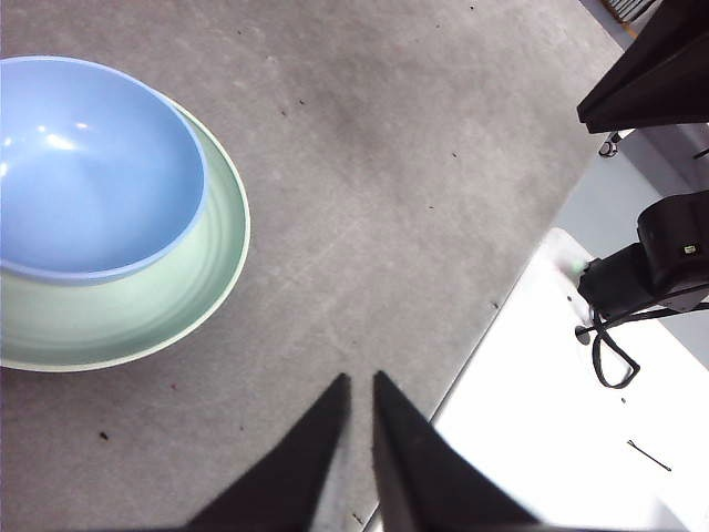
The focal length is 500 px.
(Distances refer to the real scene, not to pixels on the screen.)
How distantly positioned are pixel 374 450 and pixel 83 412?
0.729ft

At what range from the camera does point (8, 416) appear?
0.837 ft

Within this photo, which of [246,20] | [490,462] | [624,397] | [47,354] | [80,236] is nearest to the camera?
[47,354]

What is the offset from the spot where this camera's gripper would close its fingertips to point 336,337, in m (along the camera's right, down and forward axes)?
(-0.020, 0.021, 0.239)

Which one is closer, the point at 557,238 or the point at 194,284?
the point at 194,284

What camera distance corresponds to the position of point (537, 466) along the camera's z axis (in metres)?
0.400

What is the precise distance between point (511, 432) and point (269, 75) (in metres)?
0.356

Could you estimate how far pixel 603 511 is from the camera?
41.4 centimetres

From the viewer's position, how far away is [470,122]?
0.547 meters

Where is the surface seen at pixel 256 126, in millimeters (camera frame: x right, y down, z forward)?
(-85, -112, 402)

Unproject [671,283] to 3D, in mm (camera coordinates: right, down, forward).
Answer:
(256, 14, 419)

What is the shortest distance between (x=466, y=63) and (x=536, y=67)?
0.449 ft

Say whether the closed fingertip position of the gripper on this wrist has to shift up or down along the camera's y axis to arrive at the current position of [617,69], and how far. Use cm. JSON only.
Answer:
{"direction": "up", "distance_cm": 10.9}

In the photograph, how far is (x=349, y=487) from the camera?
323 mm

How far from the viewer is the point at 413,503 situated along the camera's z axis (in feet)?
0.236

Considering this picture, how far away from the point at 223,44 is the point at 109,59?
0.094m

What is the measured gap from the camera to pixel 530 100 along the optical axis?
0.627 m

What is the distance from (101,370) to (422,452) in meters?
0.256

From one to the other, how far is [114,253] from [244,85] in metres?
0.197

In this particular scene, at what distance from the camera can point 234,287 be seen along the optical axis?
1.121ft

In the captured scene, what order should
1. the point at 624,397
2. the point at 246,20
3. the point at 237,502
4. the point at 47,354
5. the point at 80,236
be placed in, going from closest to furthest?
the point at 237,502 → the point at 47,354 → the point at 80,236 → the point at 246,20 → the point at 624,397

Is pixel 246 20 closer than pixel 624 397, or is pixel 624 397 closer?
pixel 246 20

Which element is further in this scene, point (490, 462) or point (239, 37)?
point (239, 37)

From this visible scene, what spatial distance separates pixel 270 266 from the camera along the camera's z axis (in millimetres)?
360

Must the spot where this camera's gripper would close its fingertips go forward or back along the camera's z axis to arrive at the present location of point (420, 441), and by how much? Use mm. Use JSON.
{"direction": "back", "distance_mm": 36}

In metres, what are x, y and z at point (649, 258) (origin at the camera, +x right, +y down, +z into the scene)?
(0.242, -0.007, 0.428)

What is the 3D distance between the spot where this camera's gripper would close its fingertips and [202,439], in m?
0.208
